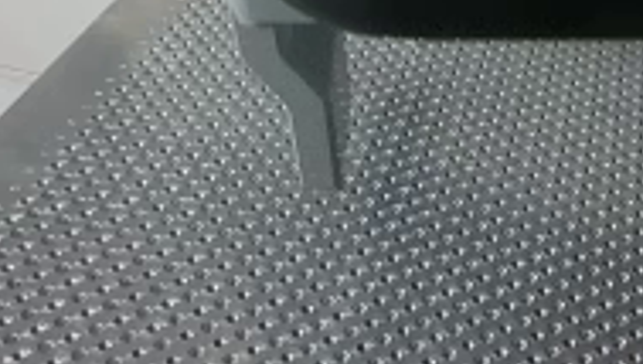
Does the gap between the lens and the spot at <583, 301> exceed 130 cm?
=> no
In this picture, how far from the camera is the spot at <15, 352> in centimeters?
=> about 61 cm
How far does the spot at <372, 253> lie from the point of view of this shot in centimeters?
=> about 68 cm
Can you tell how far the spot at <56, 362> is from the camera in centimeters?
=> about 60 cm
